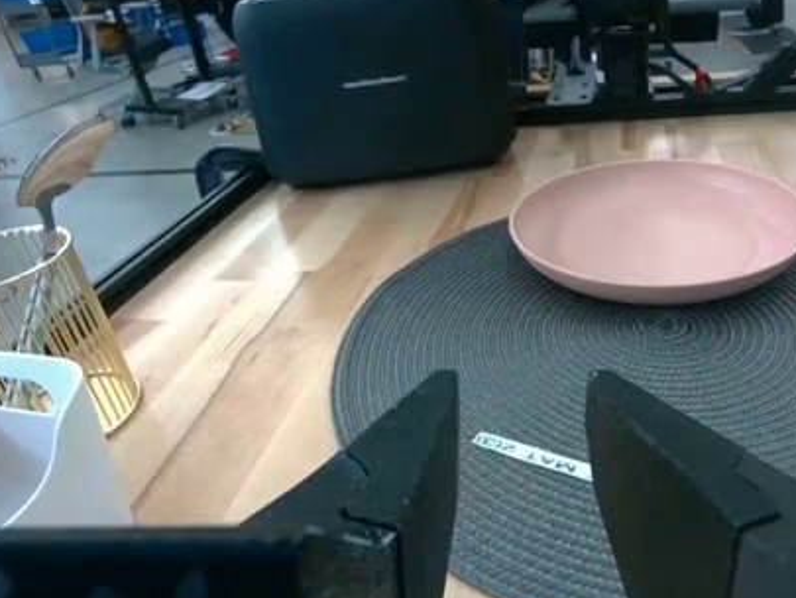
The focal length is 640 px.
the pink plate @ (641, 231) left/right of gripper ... right
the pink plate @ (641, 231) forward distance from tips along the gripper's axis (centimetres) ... 34
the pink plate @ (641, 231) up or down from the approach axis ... down
